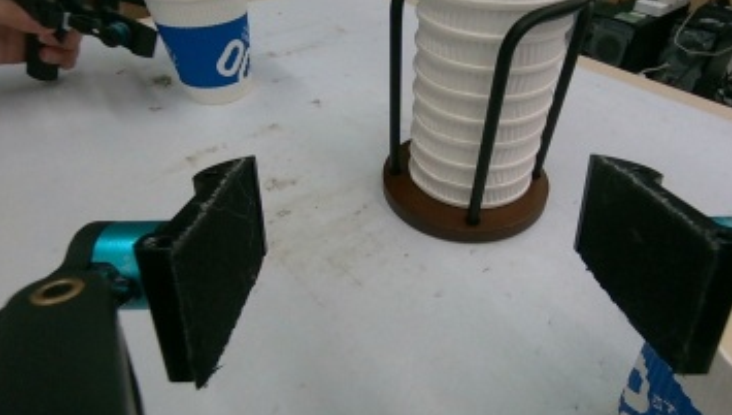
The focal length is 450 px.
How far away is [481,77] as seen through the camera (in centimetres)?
21.2

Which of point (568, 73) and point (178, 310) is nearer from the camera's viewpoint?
point (178, 310)

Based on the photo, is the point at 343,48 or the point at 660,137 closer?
the point at 660,137

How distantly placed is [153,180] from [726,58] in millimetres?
1819

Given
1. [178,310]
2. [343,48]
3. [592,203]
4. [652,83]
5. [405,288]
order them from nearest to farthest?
[178,310] → [592,203] → [405,288] → [652,83] → [343,48]

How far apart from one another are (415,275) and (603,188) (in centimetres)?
15.6

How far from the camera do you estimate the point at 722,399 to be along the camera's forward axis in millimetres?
106

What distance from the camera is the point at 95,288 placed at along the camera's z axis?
2.59 inches

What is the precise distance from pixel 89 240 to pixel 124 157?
0.289 meters

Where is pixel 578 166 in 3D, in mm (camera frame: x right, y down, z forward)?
(152, -29, 313)

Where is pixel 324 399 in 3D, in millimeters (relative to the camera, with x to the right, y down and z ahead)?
(-17, 82, 192)

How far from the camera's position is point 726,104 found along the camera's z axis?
1.568 metres

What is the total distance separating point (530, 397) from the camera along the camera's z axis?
0.189 meters

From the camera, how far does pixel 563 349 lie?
0.205m

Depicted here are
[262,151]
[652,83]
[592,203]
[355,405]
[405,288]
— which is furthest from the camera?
[652,83]

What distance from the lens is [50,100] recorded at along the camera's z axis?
407 millimetres

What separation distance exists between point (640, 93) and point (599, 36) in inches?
49.06

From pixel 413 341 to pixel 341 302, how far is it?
0.139ft

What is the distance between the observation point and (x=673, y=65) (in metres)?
1.438

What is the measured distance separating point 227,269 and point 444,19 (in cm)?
16.7

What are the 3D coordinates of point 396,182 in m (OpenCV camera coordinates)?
(0.020, -0.016, 0.284)

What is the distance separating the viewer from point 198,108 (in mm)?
390

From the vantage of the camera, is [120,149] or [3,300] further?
[120,149]
